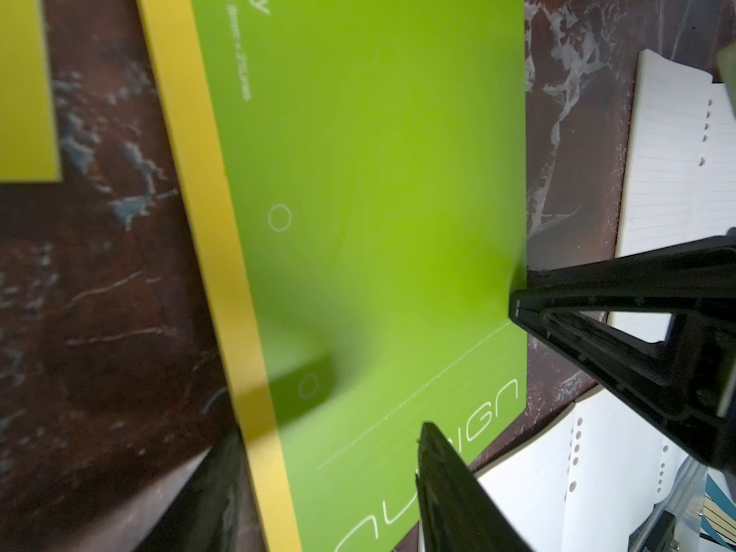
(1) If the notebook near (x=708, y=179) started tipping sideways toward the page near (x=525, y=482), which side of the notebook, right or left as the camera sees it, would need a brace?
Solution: Left
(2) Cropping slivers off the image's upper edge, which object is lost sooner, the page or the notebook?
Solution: The notebook
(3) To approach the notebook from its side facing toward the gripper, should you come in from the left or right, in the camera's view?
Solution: Left
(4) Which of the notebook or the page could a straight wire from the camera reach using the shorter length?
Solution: The page
